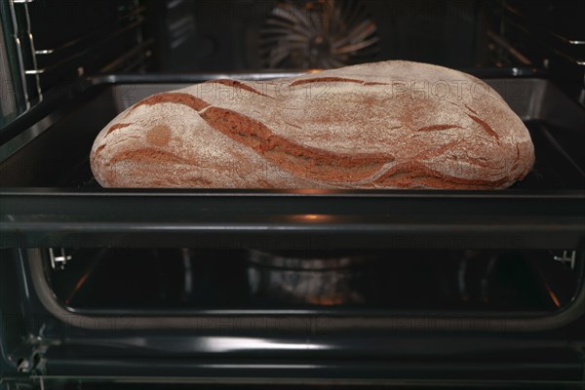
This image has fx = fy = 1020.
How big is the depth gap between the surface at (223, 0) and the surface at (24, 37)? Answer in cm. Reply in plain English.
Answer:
The surface at (223, 0) is 26.3 centimeters farther back.
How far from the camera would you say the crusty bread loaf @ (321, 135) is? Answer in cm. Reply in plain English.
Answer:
About 79.3 centimeters.
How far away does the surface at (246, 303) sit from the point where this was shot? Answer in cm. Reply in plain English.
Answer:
83.5 centimeters.
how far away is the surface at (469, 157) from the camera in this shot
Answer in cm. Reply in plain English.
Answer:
Depth: 79.0 centimeters.
